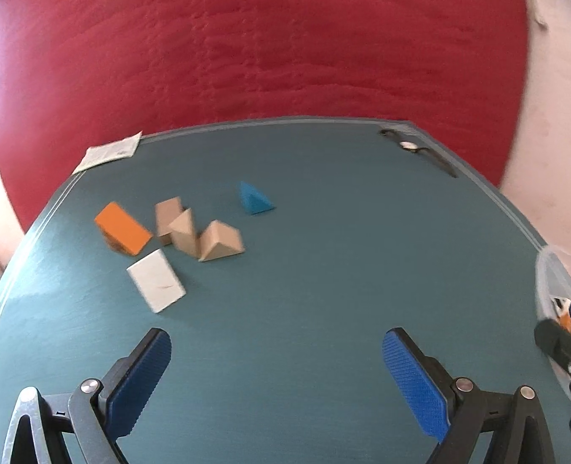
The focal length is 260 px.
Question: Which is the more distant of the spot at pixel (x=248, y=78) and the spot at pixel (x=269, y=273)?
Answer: spot at pixel (x=248, y=78)

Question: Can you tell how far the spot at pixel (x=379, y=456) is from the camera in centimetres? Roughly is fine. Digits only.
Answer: 10

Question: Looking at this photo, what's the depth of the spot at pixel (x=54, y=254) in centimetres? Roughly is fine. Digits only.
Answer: 22

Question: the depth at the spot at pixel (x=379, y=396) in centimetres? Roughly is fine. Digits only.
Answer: 13

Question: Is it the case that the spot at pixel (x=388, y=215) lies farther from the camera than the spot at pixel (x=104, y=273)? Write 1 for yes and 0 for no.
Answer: 1

